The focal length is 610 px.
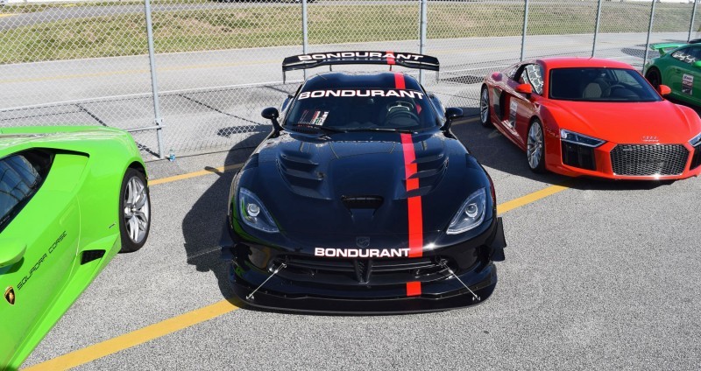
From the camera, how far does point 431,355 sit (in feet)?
11.6

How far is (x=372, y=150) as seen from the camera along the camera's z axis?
4.68 meters

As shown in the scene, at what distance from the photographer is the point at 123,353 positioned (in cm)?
357

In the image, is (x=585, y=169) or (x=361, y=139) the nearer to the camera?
(x=361, y=139)

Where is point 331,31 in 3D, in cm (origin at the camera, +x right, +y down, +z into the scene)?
(-65, -530, 2097)

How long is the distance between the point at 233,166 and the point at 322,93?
2228 millimetres

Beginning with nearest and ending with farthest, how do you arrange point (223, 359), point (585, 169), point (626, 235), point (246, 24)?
1. point (223, 359)
2. point (626, 235)
3. point (585, 169)
4. point (246, 24)

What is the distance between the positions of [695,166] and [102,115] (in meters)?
8.68

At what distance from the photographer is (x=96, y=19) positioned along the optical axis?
18.0 meters

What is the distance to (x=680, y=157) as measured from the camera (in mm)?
6398

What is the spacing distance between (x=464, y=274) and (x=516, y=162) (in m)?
4.16

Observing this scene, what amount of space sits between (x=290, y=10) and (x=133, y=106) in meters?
11.9

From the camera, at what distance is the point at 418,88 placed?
577 cm

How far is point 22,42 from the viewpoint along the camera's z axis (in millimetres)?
16500

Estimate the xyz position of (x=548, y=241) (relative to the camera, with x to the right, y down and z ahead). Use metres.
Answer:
(1.68, 0.48, 5.18)

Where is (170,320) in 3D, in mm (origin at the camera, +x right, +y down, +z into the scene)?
(-1169, 879, 3947)

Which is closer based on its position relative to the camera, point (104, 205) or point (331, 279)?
point (331, 279)

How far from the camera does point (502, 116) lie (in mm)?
8539

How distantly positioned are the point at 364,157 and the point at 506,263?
140cm

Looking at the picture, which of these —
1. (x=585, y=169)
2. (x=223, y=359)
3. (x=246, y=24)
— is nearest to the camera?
(x=223, y=359)

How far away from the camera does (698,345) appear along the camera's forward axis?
363 centimetres

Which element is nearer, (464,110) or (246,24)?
(464,110)

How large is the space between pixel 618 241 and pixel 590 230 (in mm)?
282
